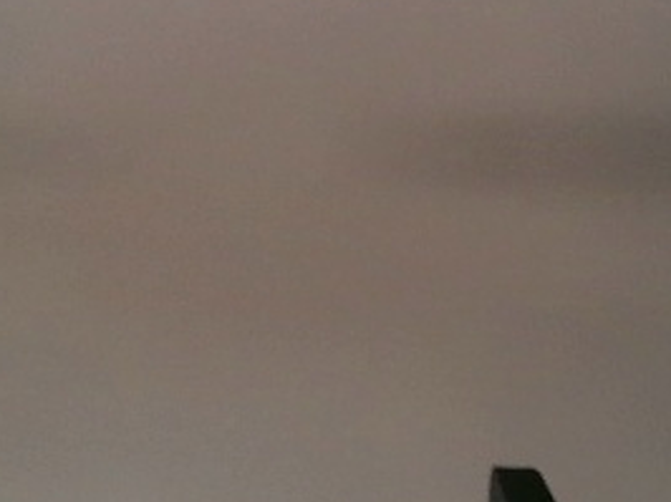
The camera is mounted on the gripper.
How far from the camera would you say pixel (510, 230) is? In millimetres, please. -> 443
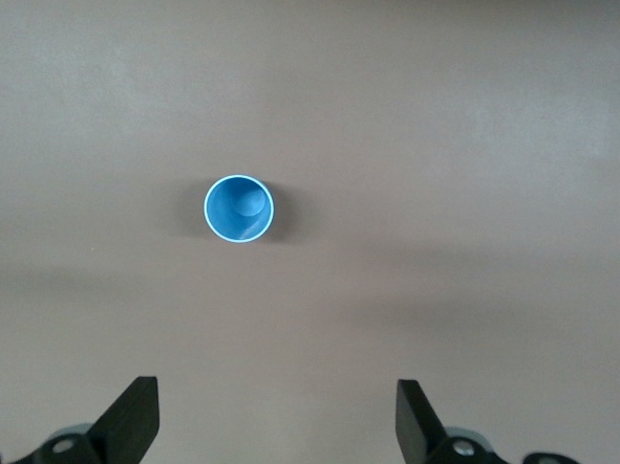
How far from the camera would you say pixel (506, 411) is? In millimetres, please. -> 645
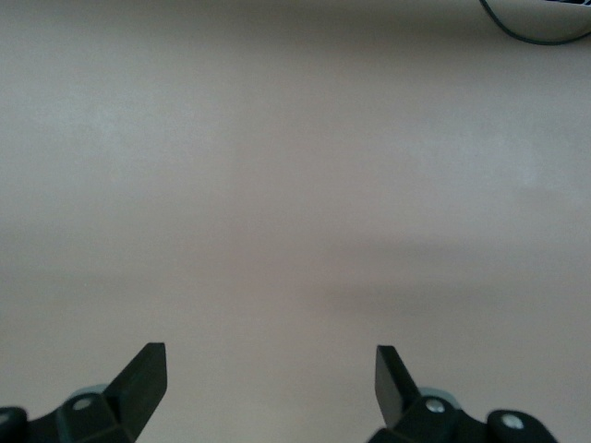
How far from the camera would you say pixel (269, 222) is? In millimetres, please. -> 567
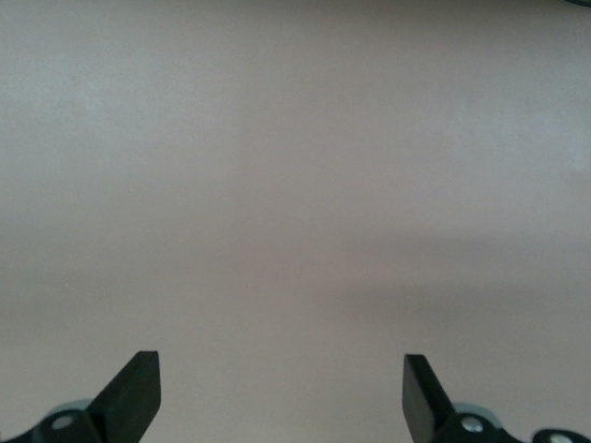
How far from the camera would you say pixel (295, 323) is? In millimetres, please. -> 594
